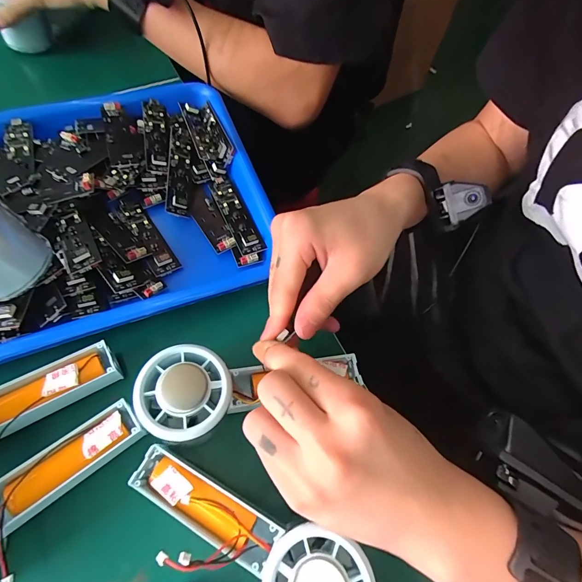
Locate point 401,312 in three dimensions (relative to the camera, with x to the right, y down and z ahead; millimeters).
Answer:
(117, 23, 373)

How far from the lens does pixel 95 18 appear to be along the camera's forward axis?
36.2cm

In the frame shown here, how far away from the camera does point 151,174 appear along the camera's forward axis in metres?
0.316

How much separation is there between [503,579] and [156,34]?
54.2 cm

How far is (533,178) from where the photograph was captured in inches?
11.95

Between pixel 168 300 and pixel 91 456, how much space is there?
0.110m

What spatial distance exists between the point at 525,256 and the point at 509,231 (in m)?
0.027

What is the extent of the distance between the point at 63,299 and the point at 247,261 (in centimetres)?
14.3

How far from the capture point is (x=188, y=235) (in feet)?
1.027

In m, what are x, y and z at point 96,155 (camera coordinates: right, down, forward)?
(-0.181, -0.126, 0.311)

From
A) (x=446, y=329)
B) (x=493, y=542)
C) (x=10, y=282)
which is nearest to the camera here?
(x=493, y=542)

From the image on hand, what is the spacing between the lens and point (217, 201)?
0.321 meters

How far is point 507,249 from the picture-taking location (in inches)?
12.95

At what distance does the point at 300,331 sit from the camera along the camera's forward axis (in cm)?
22.9

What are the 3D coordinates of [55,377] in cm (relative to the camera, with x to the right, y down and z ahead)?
(-15.9, 5.8, 23.3)

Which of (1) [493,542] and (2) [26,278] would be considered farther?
(2) [26,278]

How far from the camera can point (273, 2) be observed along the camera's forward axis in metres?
0.322

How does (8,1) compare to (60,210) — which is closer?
(60,210)

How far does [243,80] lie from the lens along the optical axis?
0.357 meters

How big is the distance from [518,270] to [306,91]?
28.1 cm

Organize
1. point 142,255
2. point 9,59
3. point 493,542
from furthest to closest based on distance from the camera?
1. point 9,59
2. point 142,255
3. point 493,542

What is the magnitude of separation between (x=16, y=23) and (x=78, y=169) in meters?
0.242

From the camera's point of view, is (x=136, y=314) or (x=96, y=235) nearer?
(x=136, y=314)
